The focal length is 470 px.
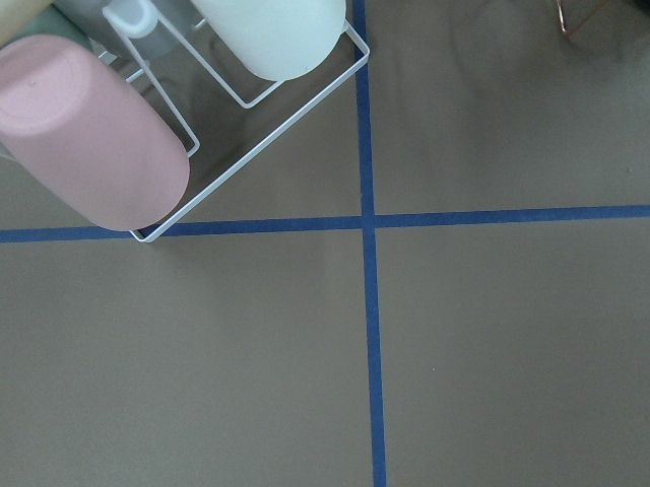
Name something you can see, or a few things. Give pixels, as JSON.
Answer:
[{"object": "mug rack", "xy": [171, 106]}]

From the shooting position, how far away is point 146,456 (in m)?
0.353

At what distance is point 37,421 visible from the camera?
354mm

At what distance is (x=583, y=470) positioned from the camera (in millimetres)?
356

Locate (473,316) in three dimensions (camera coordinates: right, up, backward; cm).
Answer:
(11.3, -5.3, -36.0)

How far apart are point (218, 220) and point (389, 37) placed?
0.194 metres

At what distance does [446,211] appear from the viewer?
363mm

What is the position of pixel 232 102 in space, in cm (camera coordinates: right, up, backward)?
(-7.2, 11.0, -36.3)

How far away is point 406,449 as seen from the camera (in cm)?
35.6

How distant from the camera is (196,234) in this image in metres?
0.360

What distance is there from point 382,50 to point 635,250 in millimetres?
249

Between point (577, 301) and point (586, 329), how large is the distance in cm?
2.2

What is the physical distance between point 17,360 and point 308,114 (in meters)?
0.289

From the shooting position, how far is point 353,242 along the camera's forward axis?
36.1 centimetres

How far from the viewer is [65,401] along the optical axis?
0.354 metres
